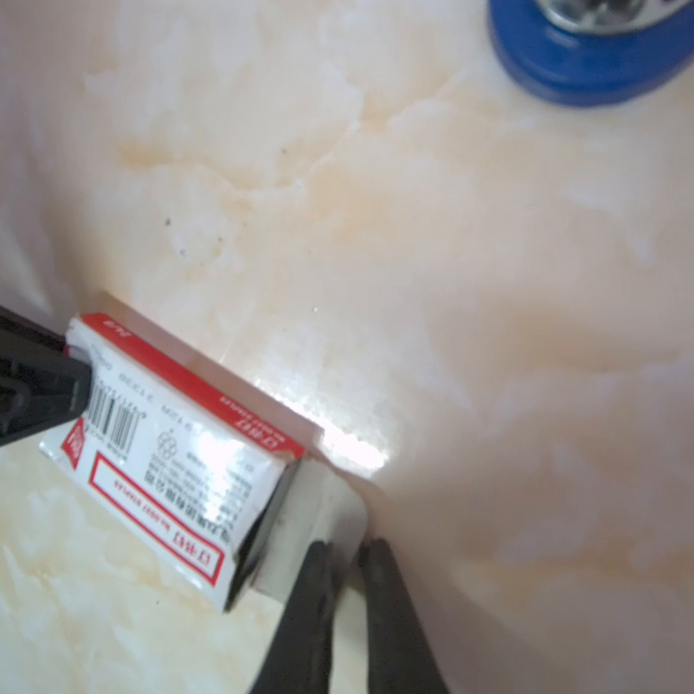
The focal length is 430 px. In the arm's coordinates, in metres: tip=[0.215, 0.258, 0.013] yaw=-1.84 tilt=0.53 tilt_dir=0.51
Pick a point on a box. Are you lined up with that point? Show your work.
Box: at (186, 460)
Where the gripper would land: (349, 552)
Gap right in the picture: about -0.036 m
Gap up in the picture: about 0.020 m
Picture right, in the arm's axes = (cos(yaw), sin(yaw)) = (cos(-1.84), sin(-1.84)) = (-0.266, -0.964)
Picture up, in the arm's axes = (-sin(yaw), cos(yaw)) = (0.964, -0.266)
Move = gap right * picture right + gap up * picture up = -0.036 * (-0.266, -0.964) + 0.020 * (0.964, -0.266) = (0.029, 0.029) m
Target = tip + move = (0.215, 0.258) + (0.029, 0.029) = (0.244, 0.287) m
Length of the move = sqrt(0.029^2 + 0.029^2) = 0.041 m
Lined up (within 0.02 m)? 0.041 >= 0.02, so no
